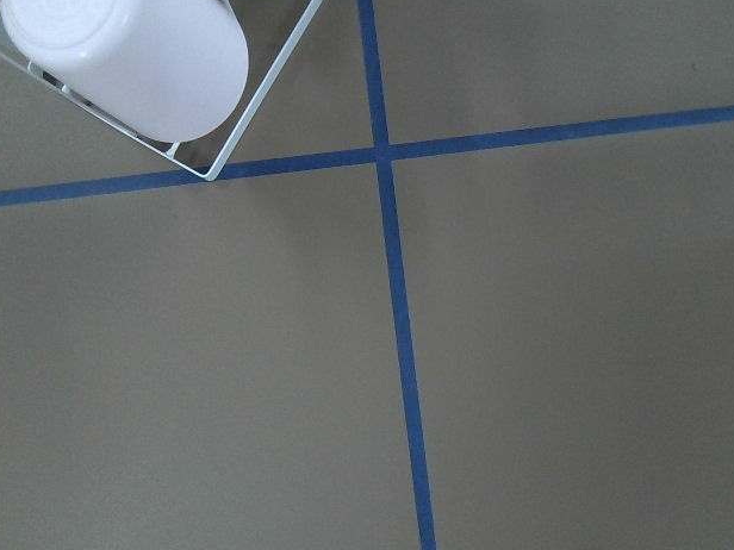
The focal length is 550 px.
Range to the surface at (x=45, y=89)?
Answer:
Approximately 14.2 in
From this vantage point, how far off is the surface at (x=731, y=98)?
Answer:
Approximately 13.9 in
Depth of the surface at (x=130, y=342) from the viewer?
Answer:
Approximately 14.1 in
